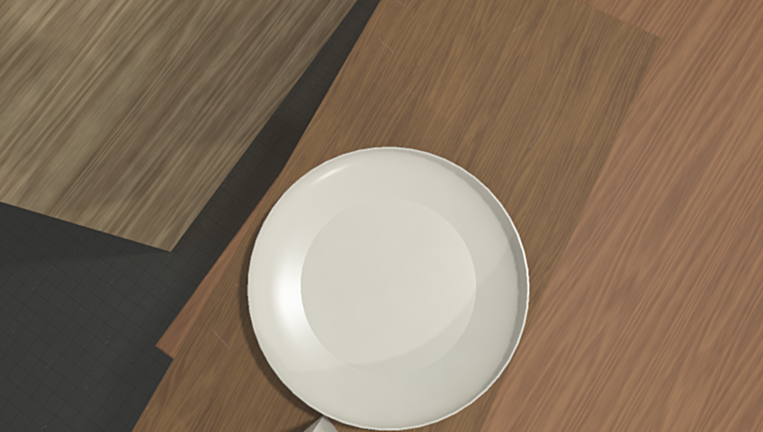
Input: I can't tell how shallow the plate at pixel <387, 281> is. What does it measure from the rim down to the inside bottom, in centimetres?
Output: 3.2
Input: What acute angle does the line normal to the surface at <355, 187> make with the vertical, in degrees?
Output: 20
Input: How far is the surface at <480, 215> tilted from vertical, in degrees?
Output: 63
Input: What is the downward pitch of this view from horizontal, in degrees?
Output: 79
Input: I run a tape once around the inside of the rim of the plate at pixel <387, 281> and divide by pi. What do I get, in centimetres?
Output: 26.9
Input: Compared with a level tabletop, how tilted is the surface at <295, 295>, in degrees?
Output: 17
